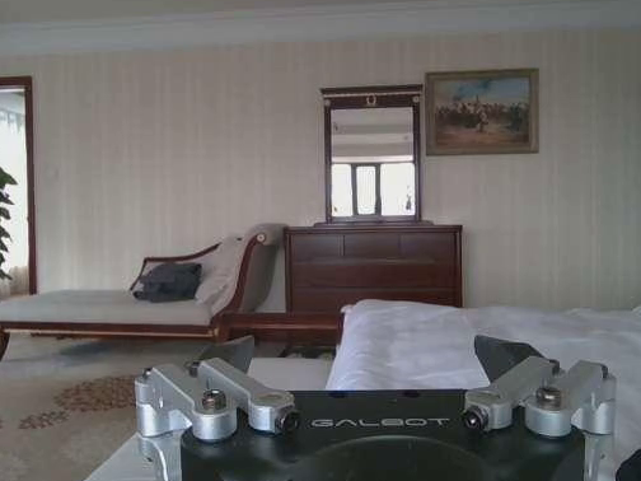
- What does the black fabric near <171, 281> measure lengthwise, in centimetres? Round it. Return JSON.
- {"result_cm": 38}
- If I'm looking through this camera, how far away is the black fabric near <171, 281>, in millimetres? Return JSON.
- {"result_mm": 3299}
